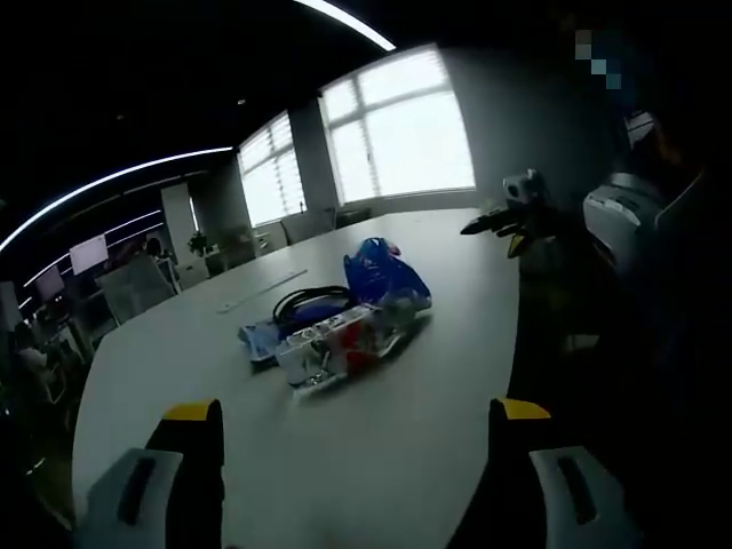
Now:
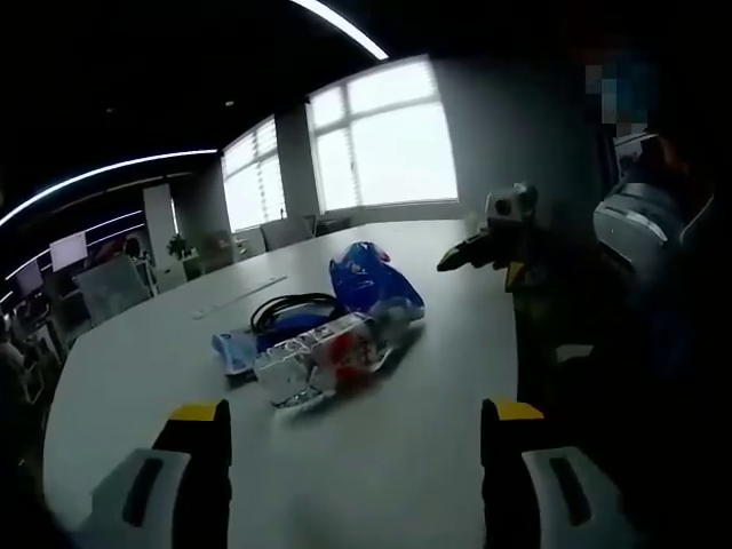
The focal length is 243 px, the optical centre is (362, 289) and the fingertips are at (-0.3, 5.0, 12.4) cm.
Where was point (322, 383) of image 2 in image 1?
[334, 366]
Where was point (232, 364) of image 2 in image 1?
[257, 352]
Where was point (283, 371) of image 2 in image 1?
[298, 356]
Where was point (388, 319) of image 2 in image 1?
[395, 309]
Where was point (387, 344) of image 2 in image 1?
[394, 332]
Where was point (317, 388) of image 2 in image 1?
[330, 370]
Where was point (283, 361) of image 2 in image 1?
[300, 348]
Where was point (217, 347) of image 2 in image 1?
[243, 337]
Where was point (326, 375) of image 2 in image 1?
[338, 359]
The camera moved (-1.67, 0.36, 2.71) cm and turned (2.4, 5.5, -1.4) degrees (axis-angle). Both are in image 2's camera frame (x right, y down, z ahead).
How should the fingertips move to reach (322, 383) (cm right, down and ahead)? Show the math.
Match in image 1: (334, 366)
Lens distortion: too large to triangulate
Depth by eye ~ 20.4 cm
Right of the camera ~ -3.6 cm
Down from the camera ~ 8.3 cm
Offset = (right, down, depth) - fingertips = (-3.6, 8.3, 20.4) - (-0.3, 5.0, 12.4) = (-3.3, 3.3, 8.0) cm
Between the fingers? no
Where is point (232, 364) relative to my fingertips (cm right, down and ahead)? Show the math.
Match in image 1: (257, 352)
Lens distortion: too large to triangulate
Depth by eye ~ 24.9 cm
Right of the camera ~ -15.4 cm
Down from the camera ~ 8.8 cm
Offset = (right, down, depth) - fingertips = (-15.4, 8.8, 24.9) - (-0.3, 5.0, 12.4) = (-15.1, 3.8, 12.5) cm
Between the fingers? no
